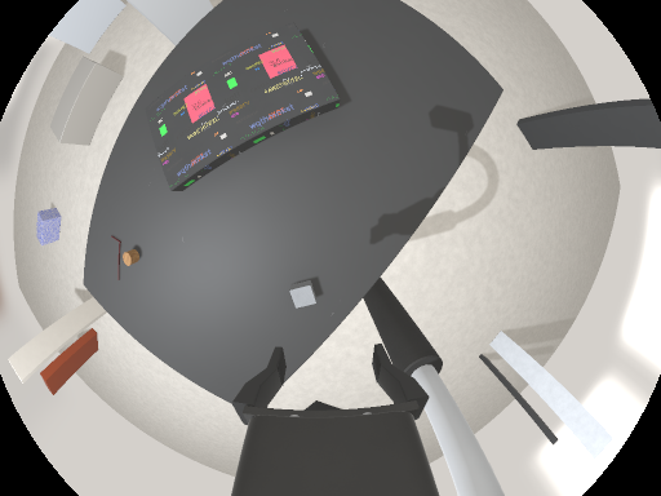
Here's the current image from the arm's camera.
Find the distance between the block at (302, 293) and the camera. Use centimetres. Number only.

28.5

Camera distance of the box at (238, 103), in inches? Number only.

8.2

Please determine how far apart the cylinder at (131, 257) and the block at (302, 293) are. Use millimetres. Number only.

289

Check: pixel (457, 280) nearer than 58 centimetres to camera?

nope

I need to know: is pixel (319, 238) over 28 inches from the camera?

nope

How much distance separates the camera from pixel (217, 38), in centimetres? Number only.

19.7

